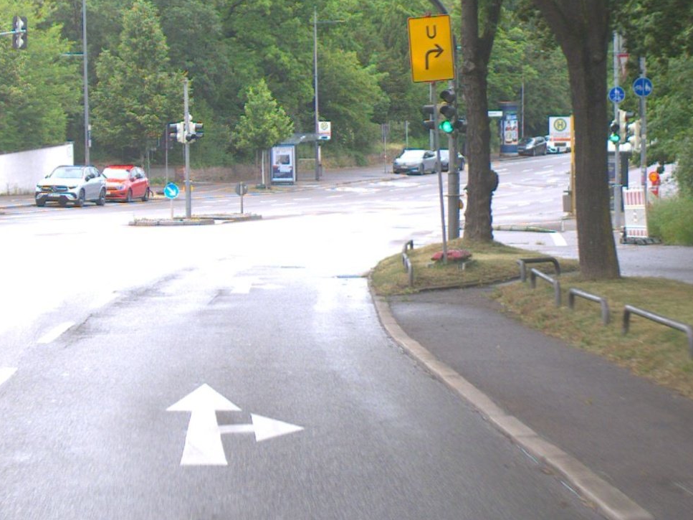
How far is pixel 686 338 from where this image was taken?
19.6 m

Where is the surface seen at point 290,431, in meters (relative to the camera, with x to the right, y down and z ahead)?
(-0.34, 1.04, 15.10)

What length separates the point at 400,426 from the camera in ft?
50.8

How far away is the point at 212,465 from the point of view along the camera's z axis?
13277 millimetres

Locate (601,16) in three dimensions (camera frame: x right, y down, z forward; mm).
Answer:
(2932, -2781, 28383)

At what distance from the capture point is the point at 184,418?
51.7 feet

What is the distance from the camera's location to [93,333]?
24.4m

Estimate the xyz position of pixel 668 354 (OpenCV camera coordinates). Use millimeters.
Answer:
(2472, 717, 19011)

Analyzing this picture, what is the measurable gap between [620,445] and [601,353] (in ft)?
21.7

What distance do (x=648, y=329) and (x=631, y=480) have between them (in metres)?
8.53

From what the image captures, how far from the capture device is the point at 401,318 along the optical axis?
87.4 feet

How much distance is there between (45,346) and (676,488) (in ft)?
37.0

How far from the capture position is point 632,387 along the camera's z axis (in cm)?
1769

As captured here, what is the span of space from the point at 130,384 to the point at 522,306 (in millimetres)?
10387

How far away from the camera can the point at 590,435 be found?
14495mm

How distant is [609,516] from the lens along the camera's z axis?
11.1m
